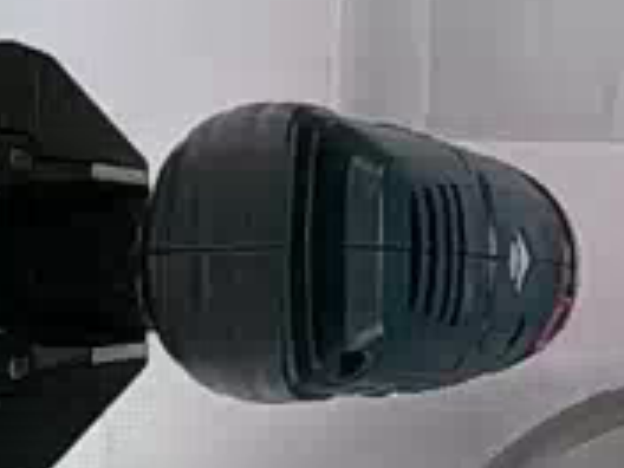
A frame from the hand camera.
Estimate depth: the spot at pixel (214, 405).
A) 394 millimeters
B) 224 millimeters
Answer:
A
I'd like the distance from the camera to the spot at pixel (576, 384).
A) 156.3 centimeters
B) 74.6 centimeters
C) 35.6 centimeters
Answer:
C
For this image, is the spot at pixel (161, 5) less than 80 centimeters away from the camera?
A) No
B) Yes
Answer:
B
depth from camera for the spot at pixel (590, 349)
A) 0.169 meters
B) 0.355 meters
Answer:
B
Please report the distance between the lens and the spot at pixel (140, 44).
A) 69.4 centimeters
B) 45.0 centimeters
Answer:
B
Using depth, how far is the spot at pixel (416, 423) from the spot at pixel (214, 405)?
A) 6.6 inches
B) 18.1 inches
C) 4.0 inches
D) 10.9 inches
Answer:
C
